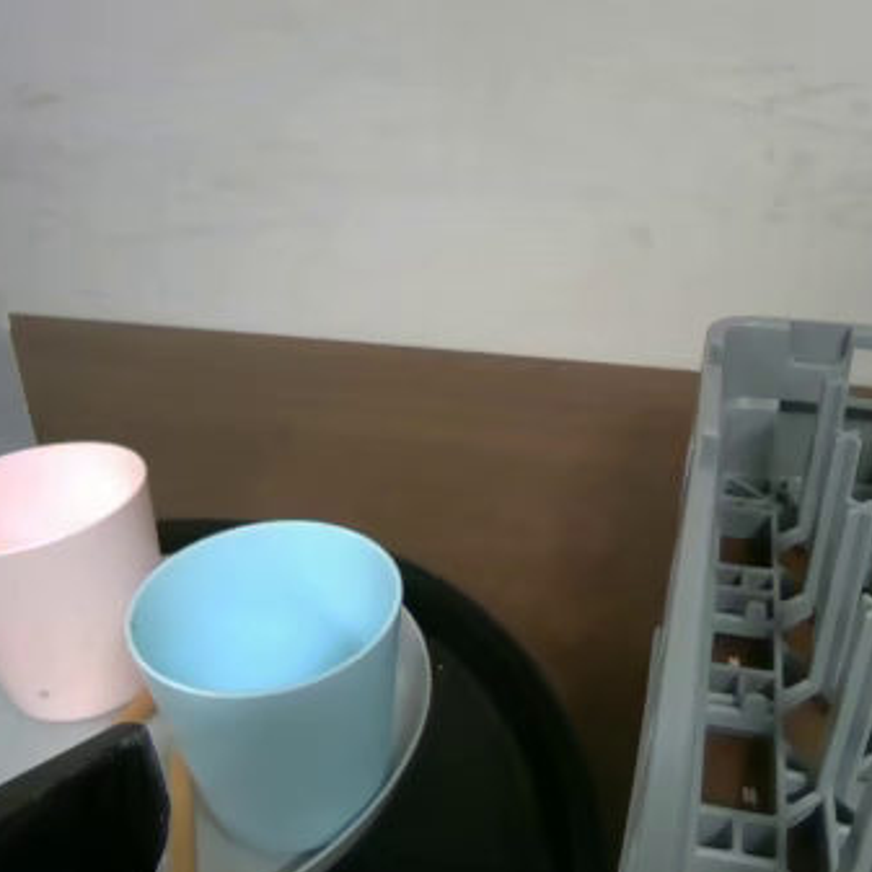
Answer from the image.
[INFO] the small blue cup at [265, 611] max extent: 99 millimeters
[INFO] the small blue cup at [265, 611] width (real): 65 millimeters
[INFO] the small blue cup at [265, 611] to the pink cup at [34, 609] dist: 74 millimeters
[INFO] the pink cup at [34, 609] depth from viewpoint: 272 millimeters
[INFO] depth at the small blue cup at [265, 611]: 278 millimeters
